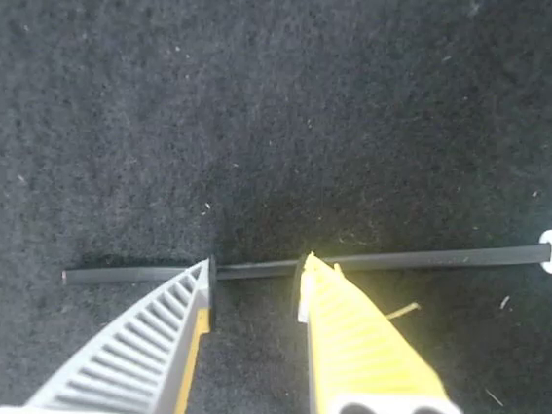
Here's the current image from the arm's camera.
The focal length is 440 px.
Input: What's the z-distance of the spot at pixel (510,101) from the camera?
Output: Maybe 4.7 in.
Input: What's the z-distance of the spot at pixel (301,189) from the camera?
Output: Maybe 4.8 in.
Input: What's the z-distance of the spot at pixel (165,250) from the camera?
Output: Maybe 4.9 in.
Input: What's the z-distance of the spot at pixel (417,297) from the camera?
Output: Maybe 5.1 in.
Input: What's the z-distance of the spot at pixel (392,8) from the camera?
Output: Maybe 4.4 in.
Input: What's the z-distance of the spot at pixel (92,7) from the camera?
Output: Maybe 4.3 in.
